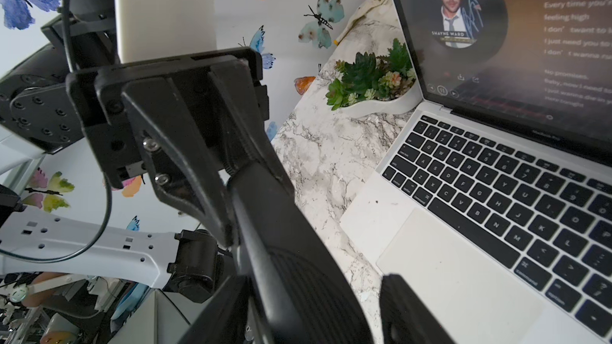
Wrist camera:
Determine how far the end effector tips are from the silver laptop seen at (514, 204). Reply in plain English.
Straight-line range from the fingertips to the silver laptop seen at (514, 204): 252 millimetres.
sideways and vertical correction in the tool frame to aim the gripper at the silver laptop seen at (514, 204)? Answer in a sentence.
In the gripper frame, pointing the fingers straight at the silver laptop seen at (514, 204) calls for a shift of 196 millimetres right and 73 millimetres down.
